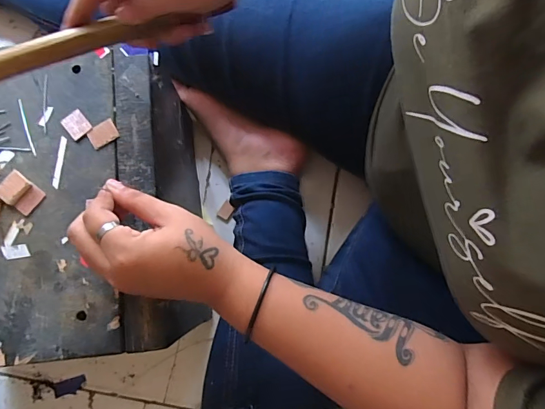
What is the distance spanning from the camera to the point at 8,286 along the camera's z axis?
31.6 centimetres

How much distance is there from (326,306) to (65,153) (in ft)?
0.837

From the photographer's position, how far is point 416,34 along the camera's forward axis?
21.7cm

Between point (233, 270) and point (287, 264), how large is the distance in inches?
6.09

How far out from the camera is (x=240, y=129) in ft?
1.593

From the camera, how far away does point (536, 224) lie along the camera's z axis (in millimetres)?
171

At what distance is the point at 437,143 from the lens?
0.214 meters

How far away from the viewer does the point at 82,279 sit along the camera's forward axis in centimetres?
31.6

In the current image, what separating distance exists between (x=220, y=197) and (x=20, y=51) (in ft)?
1.024

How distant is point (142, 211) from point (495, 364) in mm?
257

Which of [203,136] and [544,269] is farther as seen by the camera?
[203,136]

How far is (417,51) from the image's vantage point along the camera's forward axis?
0.217 meters

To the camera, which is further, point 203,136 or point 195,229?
point 203,136

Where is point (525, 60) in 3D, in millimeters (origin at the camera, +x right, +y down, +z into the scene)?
(114, -65, 173)

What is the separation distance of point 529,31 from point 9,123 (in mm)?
385

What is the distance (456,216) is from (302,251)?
0.258 metres

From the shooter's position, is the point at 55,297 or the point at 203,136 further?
the point at 203,136

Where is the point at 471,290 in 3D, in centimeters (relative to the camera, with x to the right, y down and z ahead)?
(10.9, 4.7, 21.0)

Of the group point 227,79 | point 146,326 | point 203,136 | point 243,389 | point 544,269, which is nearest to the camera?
point 544,269

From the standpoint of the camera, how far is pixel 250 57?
441 millimetres

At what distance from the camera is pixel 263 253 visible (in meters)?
0.431

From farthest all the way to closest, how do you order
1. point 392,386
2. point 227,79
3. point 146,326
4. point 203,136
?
point 203,136 > point 227,79 > point 146,326 > point 392,386

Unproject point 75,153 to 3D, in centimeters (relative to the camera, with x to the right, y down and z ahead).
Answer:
(-17.1, -4.4, 33.4)
